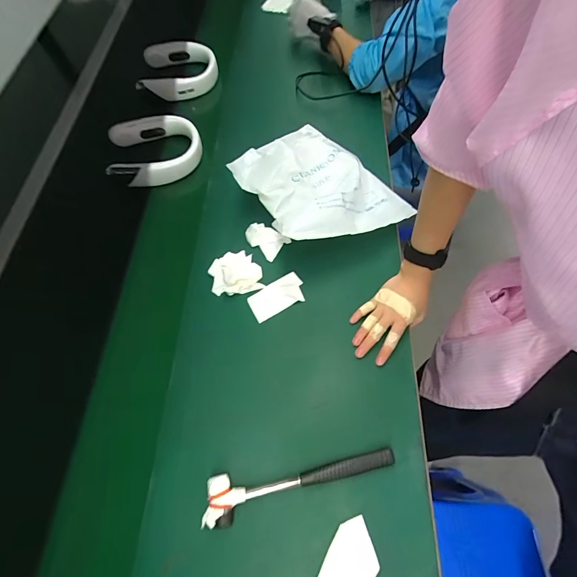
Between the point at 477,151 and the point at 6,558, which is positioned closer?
the point at 477,151

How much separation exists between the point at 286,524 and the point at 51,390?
0.523 m

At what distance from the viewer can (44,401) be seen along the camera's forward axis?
64.6 centimetres

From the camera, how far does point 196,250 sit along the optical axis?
643 millimetres

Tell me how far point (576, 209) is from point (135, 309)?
68.7 centimetres

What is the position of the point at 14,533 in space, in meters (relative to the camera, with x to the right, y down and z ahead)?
(-0.464, 0.414, 0.567)

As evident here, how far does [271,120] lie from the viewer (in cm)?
112.6

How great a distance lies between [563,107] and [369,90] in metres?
0.653

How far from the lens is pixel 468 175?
13.99 inches

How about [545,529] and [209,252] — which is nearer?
[209,252]

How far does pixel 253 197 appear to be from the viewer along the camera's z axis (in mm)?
632

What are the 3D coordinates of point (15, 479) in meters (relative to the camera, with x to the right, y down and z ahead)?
(-0.489, 0.341, 0.599)

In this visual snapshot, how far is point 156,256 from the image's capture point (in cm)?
63.4

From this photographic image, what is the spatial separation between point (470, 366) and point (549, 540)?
865 millimetres

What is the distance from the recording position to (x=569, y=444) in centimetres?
42.6

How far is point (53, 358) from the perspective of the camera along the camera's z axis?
669 mm

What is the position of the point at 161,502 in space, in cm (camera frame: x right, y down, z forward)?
(-16.6, 28.0, 43.9)

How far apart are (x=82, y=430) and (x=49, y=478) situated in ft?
0.292

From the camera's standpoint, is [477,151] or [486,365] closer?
[477,151]

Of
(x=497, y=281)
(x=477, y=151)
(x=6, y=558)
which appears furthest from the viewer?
(x=6, y=558)

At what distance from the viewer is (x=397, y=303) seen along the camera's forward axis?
53.6 cm

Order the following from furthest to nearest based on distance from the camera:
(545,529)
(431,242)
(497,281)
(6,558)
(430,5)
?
1. (545,529)
2. (430,5)
3. (6,558)
4. (431,242)
5. (497,281)

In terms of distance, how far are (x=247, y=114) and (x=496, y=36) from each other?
944 millimetres
